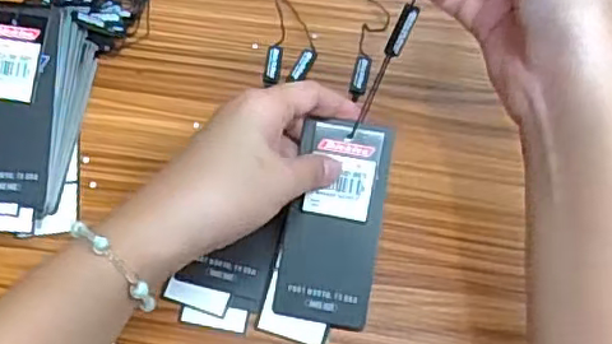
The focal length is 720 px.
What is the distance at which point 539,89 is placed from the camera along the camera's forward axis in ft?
0.988

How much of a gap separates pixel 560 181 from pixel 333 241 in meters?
0.129

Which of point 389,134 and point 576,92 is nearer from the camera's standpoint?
point 576,92

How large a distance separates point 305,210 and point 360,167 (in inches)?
1.48

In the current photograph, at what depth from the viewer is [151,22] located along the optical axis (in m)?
0.480

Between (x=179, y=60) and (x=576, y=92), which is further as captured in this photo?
(x=179, y=60)

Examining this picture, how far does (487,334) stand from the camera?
0.380m

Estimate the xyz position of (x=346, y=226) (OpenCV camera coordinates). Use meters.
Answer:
(0.021, 0.029, 0.385)

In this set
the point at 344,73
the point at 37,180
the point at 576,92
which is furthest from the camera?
the point at 344,73

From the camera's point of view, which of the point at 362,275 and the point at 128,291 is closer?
the point at 128,291

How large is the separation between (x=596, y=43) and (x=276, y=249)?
0.188 m

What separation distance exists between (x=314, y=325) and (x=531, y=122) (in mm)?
152

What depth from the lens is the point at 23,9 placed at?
0.388m

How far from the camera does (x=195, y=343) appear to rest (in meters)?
0.376

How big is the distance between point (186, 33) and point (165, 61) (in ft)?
0.089

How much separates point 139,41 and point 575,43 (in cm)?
28.7

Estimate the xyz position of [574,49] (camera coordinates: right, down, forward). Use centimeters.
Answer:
(10.3, -4.8, 28.6)

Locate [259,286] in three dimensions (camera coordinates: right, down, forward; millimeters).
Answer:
(-25, 61, 384)

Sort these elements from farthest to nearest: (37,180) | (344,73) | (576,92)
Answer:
(344,73) > (37,180) > (576,92)

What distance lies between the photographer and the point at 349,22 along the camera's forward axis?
0.478m

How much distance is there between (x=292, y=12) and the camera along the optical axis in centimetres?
48.1

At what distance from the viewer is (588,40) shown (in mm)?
284

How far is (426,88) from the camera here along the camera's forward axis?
1.506 ft
